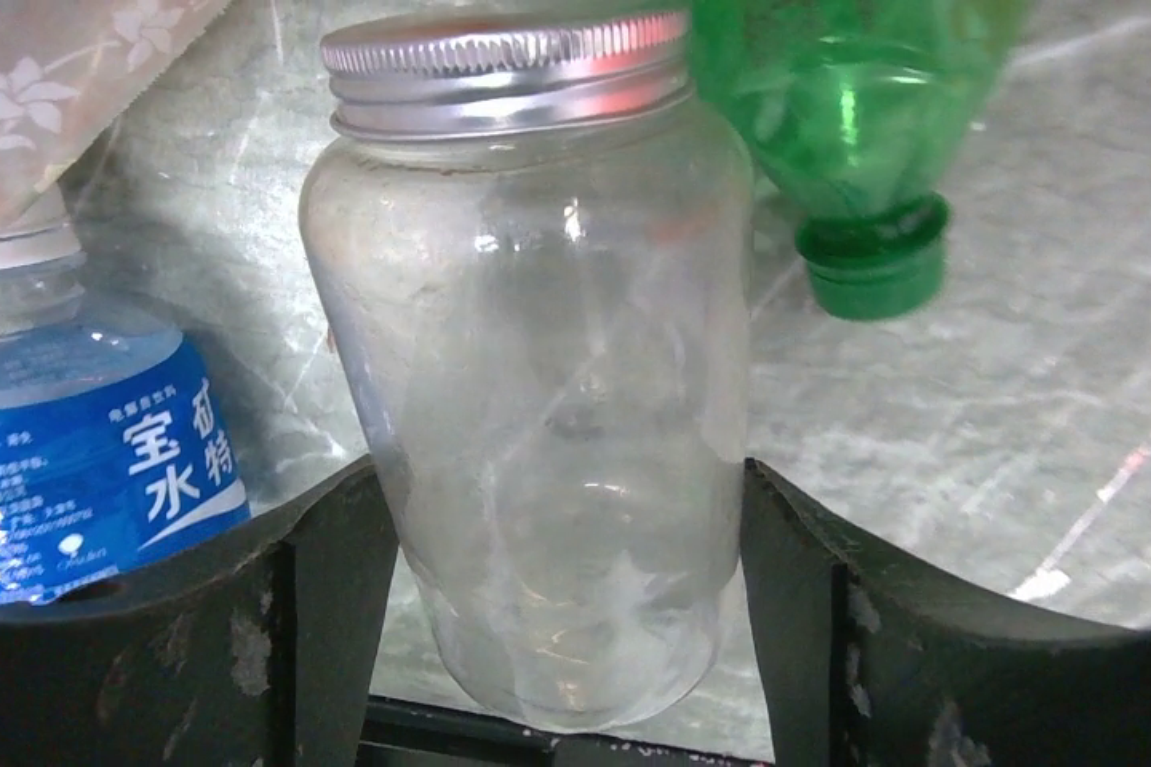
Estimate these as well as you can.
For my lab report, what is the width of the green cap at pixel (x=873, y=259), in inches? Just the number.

1.1

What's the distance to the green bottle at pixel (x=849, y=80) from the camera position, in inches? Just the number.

4.6

